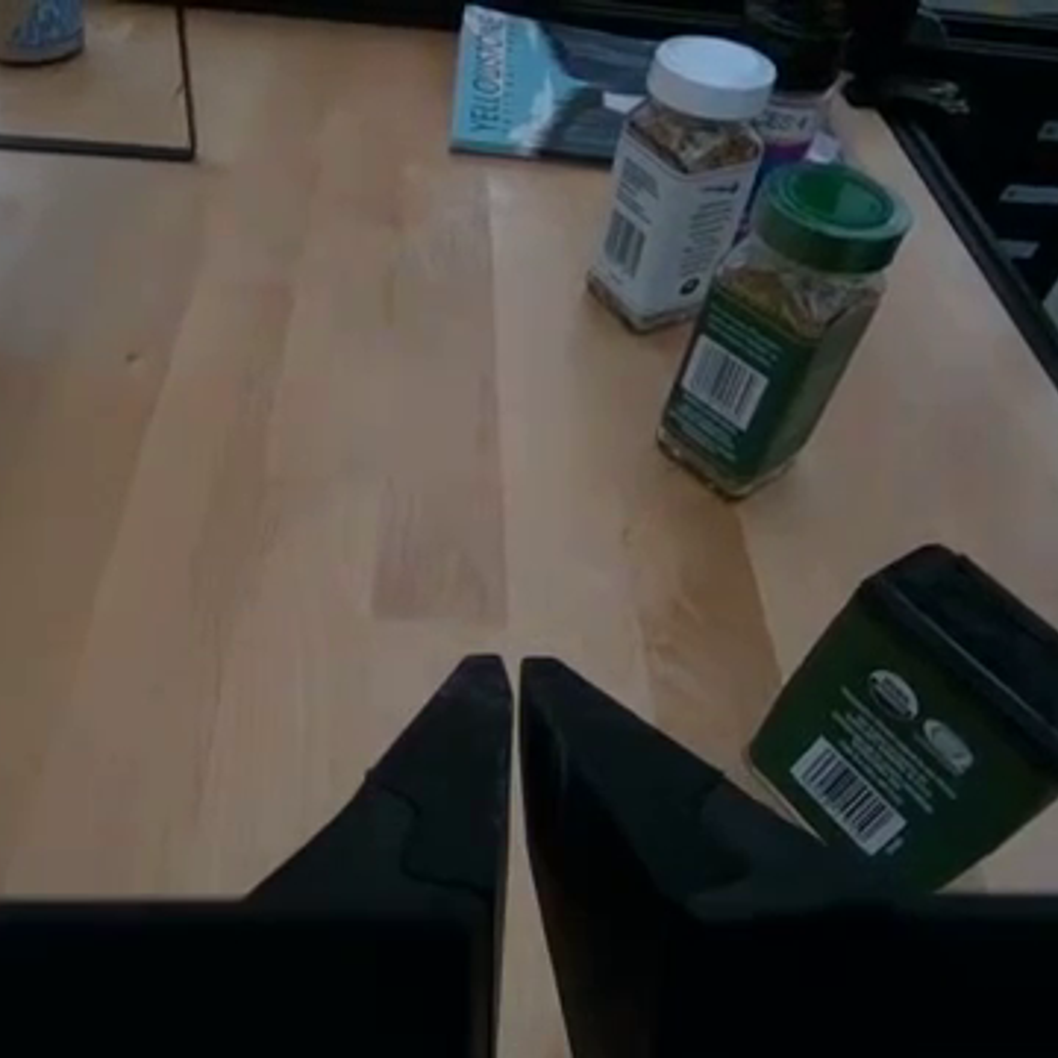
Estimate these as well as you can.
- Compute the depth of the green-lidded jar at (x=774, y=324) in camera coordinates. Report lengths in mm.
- Approximately 297 millimetres.
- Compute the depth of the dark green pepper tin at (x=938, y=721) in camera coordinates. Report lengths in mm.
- Approximately 214 millimetres.
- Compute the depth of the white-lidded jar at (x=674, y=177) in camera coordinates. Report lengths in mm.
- Approximately 360 millimetres.
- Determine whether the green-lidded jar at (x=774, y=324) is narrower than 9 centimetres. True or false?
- True.
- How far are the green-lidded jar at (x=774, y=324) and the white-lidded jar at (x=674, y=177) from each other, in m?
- I'd say 0.096 metres.
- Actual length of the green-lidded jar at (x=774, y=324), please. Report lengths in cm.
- 11.0 centimetres, roughly.
